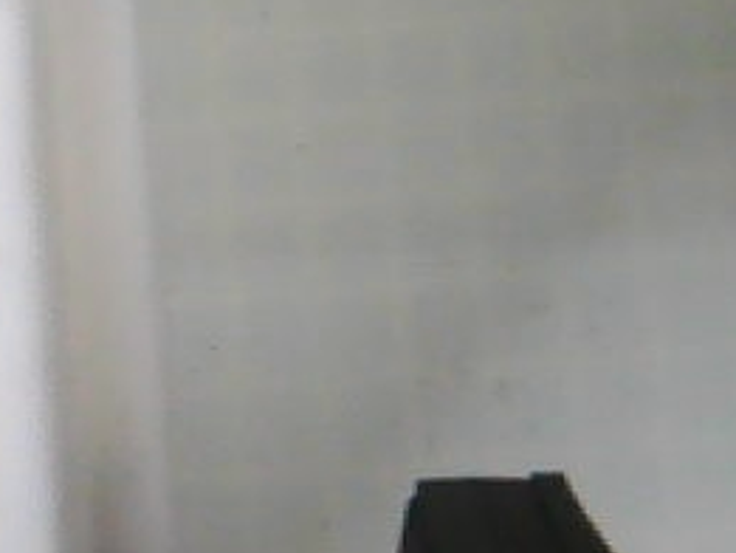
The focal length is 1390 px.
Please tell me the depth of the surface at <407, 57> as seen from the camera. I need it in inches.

11.4

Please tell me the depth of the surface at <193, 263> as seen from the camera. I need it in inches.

10.7

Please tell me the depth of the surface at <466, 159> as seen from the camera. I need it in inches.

11.5

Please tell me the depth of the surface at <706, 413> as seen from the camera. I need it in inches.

11.7

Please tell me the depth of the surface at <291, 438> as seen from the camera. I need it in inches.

10.9

